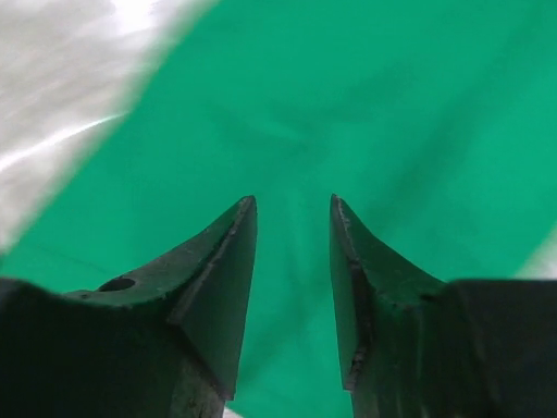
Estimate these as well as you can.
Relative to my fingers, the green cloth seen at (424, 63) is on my right.
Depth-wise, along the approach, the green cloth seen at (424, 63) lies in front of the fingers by 0.110 meters.
